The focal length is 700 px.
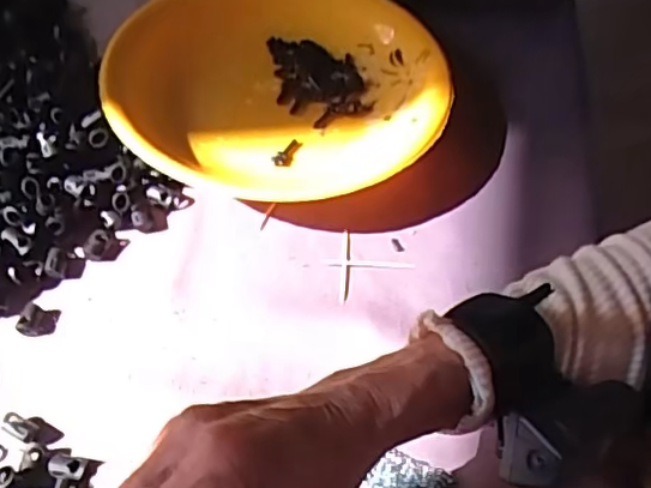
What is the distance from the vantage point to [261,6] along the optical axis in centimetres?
59.8

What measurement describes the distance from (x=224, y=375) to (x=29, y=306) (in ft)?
0.437

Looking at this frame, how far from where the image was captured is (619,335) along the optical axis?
337mm

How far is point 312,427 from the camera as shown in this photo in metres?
0.251

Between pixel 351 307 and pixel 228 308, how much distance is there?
0.079 metres

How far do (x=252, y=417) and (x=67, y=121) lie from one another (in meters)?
0.329

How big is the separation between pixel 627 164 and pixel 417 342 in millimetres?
1168

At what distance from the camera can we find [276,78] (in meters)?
0.578

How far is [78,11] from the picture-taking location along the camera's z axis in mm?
636

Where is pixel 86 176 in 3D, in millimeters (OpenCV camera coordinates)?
(-163, -42, 479)

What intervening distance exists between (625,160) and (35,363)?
121.6 centimetres

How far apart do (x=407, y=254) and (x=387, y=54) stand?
18.2cm

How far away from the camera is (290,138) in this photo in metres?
0.538

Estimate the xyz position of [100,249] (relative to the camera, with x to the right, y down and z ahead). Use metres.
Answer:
(-0.152, 0.006, 0.465)

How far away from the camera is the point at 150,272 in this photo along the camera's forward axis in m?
0.459

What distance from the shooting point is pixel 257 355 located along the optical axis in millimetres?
415

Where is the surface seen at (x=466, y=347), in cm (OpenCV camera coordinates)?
(6.1, 4.7, 30.5)

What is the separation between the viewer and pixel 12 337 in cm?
41.8
